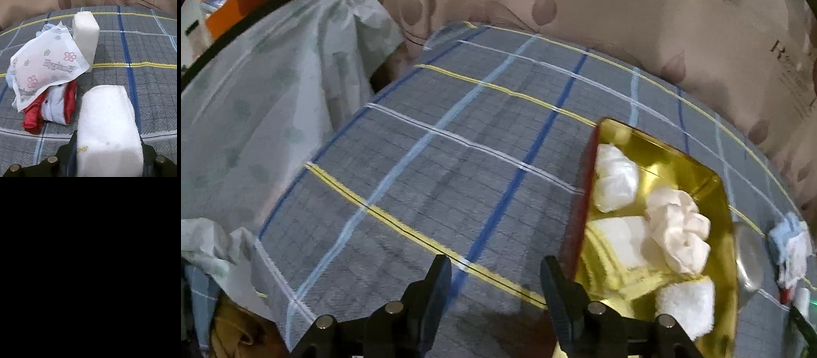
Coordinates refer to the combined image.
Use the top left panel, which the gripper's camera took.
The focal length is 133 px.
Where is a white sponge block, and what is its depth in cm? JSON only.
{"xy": [107, 126], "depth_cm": 9.7}
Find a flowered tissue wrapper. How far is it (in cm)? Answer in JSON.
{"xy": [47, 61], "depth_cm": 12.4}
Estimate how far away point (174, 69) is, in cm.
18.3
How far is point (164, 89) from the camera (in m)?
0.160
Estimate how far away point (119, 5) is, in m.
0.328
